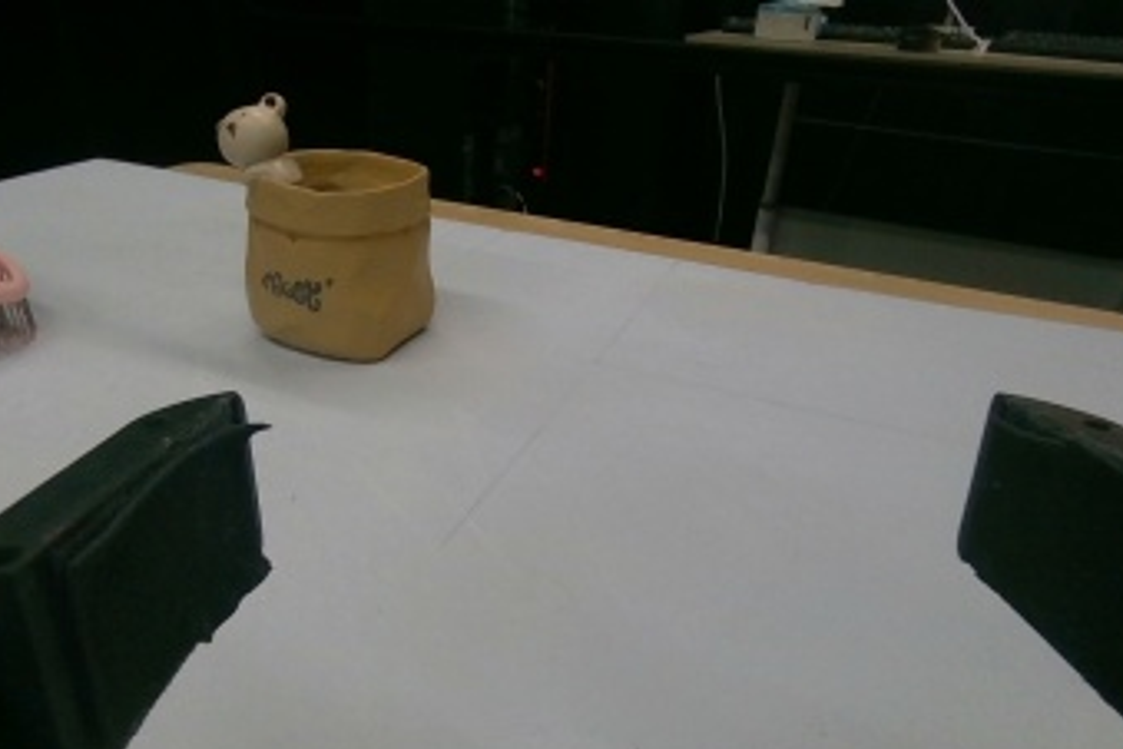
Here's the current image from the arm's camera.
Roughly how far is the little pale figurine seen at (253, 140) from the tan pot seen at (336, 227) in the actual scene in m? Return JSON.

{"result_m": 0.048}

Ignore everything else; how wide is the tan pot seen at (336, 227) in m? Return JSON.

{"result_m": 0.076}

